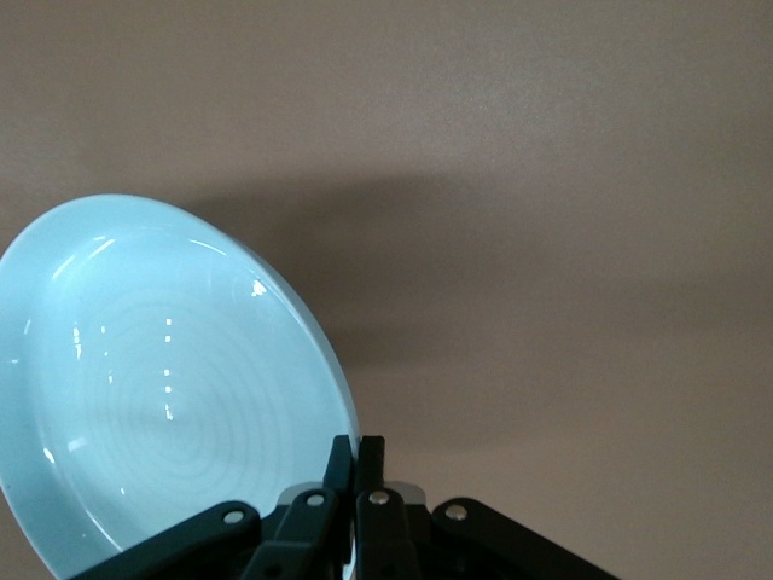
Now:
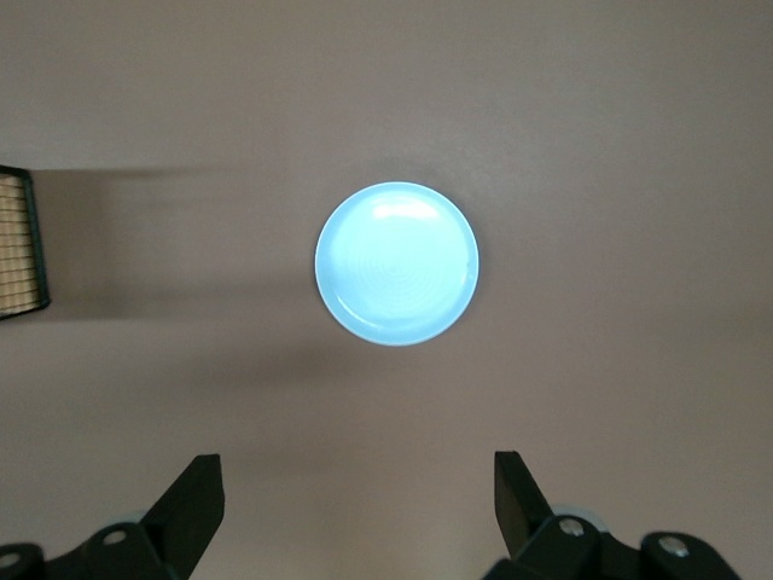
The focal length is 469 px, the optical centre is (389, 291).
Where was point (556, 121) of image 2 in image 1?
[593, 77]
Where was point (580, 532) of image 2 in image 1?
on the gripper
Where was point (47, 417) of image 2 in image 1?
out of view
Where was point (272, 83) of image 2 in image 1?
[27, 21]
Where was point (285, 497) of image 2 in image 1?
out of view
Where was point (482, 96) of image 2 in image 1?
[444, 30]
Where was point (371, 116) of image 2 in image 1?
[228, 82]
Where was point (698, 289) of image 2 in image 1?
out of view
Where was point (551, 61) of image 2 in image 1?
out of view
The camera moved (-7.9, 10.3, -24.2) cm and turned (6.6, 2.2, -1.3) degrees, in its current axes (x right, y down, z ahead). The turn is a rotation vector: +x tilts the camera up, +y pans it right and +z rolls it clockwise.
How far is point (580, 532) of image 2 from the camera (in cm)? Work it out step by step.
In image 1: it moves with the camera, so can't triangulate
Estimated depth ≈ 10.1 cm
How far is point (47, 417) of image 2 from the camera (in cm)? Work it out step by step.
In image 1: out of view, so can't triangulate
Estimated depth ≈ 56.7 cm
